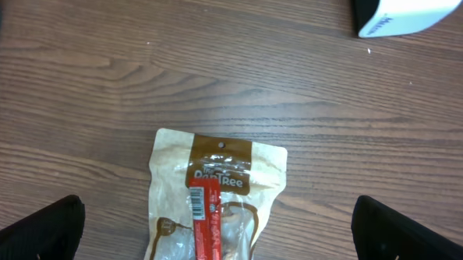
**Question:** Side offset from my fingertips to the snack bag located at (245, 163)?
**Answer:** Roughly 36 mm to the right.

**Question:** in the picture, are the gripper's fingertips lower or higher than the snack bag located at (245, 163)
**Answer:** The gripper's fingertips are lower in the picture.

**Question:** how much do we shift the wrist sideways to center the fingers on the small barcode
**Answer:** It's 18 mm to the left.

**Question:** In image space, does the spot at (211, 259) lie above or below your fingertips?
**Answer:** In the frame, the spot at (211, 259) is below the fingertips.

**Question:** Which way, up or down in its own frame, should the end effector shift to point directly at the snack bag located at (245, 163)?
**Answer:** Move the gripper down.

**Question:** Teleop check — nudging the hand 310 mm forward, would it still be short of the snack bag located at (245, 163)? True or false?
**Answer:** false

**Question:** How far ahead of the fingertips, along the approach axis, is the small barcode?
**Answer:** Close to 133 mm.

